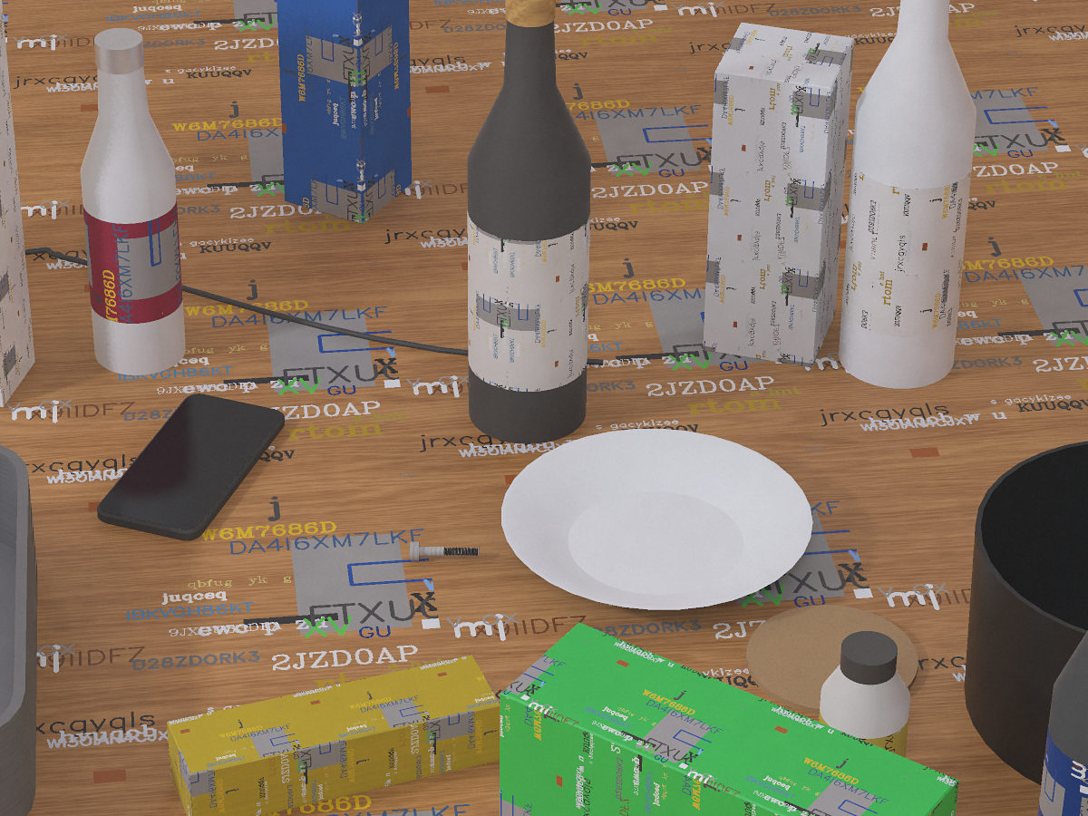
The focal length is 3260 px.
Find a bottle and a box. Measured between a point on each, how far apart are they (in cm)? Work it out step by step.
Bottle: pixel (131, 219), depth: about 207.5 cm
Box: pixel (335, 740), depth: about 176.8 cm
Difference in the image plane: about 33.5 cm
Depth difference = 207.5 - 176.8 = 30.7 cm
Distance = sqrt(difference in the image plane^2 + depth difference^2) = sqrt(33.5^2 + 30.7^2) = 45.4 cm
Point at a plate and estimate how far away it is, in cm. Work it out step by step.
Pixel: (656, 519)
Opposite edges: (501, 519), (811, 519)
Size in pixels = 811 - 501 = 310 px
True size: about 18.7 cm
Distance from the camera = focal length * true size / size in pixels = 3260 * 18.7 / 310 = 196.7 cm
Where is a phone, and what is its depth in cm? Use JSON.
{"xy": [191, 467], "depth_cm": 203.8}
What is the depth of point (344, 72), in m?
2.243
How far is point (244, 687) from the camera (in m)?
1.869
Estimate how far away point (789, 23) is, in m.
2.570
